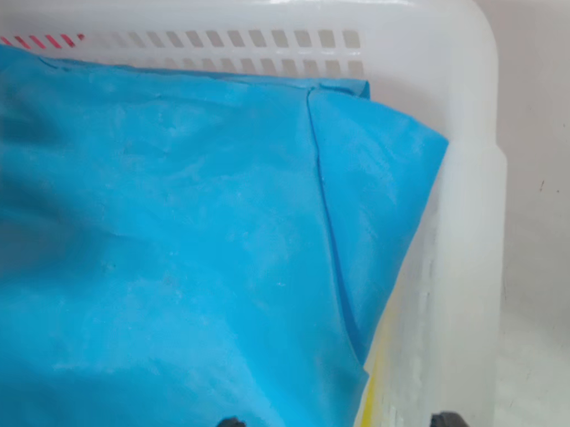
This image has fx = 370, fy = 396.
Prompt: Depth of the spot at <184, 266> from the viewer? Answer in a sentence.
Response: Measured from the camera, the spot at <184, 266> is 16.6 centimetres away.

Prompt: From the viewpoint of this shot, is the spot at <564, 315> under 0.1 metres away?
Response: Nope

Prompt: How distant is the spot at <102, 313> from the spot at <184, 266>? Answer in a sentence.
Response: The direct distance between the spot at <184, 266> and the spot at <102, 313> works out to 4.2 centimetres.

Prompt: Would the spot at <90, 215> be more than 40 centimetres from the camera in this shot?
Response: Nope

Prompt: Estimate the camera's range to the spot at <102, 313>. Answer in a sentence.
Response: From where the picture was taken, the spot at <102, 313> is about 16.8 centimetres away.

